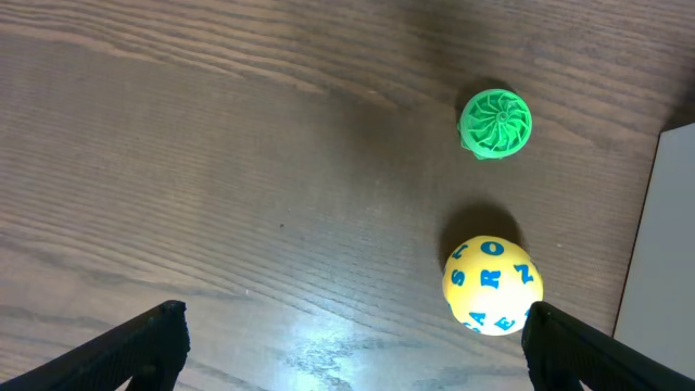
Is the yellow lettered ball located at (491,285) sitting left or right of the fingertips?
Right, no doubt.
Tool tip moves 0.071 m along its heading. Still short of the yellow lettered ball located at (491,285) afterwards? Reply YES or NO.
YES
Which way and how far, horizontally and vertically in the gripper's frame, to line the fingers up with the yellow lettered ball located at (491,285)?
The sideways and vertical offset from the gripper's axis to the yellow lettered ball located at (491,285) is 0.088 m right and 0.073 m down.
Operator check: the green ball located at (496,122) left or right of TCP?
Right, as far as I can tell.
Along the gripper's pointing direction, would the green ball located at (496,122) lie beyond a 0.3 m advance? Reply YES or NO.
NO
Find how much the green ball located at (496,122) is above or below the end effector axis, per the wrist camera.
The green ball located at (496,122) is 0.008 m up.
